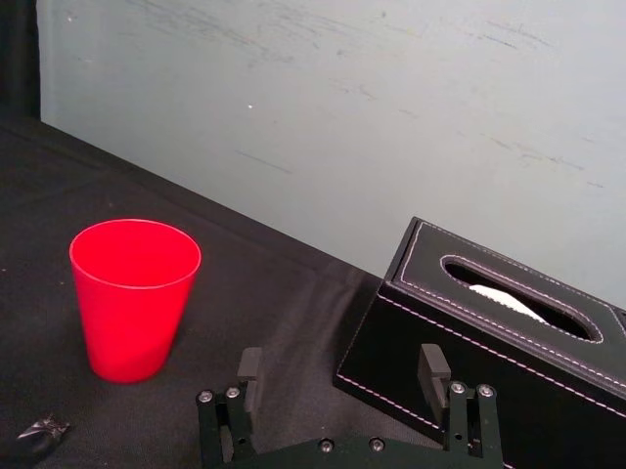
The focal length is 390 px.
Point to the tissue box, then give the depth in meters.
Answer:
(494, 342), 0.219 meters

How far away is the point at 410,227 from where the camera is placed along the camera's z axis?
31.7cm

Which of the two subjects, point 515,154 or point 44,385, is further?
point 515,154

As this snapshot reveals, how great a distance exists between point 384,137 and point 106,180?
423 mm

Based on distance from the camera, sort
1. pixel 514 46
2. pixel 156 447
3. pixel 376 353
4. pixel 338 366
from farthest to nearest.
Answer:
pixel 514 46, pixel 338 366, pixel 376 353, pixel 156 447

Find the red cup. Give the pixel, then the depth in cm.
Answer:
[133, 296], 18.1 cm

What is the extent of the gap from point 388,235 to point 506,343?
19.33 inches

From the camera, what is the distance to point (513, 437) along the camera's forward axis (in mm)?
241

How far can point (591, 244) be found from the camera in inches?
23.88

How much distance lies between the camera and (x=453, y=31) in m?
0.554

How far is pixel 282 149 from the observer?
2.302 feet

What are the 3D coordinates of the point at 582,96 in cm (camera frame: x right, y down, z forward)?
(37.5, -20.4, 53.8)

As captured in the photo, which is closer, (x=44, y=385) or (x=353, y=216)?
(x=44, y=385)

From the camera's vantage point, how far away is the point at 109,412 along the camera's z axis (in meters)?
0.209

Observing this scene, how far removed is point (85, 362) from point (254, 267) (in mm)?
163

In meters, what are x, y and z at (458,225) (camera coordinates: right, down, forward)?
(0.242, -0.027, 0.658)

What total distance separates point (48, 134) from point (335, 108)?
1.346 feet

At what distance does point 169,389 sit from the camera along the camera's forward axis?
232 millimetres

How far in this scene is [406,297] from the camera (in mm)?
225
